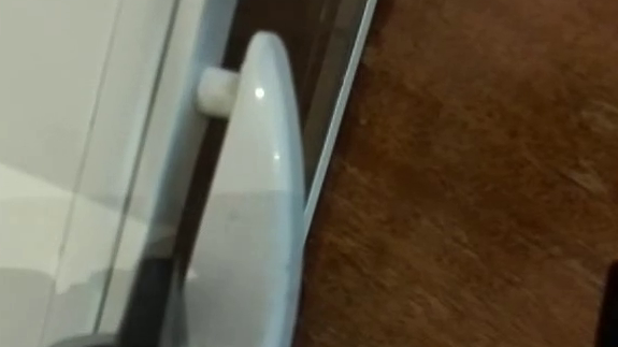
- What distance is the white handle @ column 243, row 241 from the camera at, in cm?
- Somewhere near 16.1 cm.
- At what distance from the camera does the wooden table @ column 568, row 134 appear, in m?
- Roughly 0.333 m from the viewpoint.
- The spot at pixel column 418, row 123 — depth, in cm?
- It's 34.6 cm away.
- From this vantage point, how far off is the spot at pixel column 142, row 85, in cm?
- Close to 15.4 cm.
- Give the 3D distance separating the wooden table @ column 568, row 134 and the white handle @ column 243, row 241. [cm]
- About 21.1 cm apart.
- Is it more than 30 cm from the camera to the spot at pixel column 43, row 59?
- No
